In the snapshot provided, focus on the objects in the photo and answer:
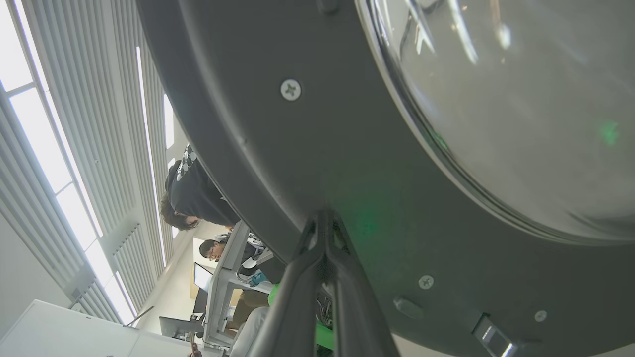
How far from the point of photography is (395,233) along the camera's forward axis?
0.120 metres

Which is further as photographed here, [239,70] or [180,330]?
[180,330]

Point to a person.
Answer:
(193, 198)

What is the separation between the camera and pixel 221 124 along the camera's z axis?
0.101 meters

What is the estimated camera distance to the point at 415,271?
4.93 inches

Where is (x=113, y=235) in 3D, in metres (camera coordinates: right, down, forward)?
(-2.169, 0.614, 2.522)

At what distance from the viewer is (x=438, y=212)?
11.9 centimetres

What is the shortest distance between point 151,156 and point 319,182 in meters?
3.304

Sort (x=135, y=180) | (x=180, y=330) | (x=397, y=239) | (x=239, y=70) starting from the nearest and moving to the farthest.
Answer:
(x=239, y=70) < (x=397, y=239) < (x=180, y=330) < (x=135, y=180)

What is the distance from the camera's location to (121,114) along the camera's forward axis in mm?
2292

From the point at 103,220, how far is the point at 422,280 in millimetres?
3162

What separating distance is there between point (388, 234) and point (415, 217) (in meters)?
0.015

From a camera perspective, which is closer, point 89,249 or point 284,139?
point 284,139

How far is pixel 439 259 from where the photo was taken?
0.124 metres

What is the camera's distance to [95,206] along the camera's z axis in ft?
7.364

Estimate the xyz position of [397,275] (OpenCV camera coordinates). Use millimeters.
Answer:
(41, 50, 126)

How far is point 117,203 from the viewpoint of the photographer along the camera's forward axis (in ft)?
8.157

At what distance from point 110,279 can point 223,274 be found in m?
2.481
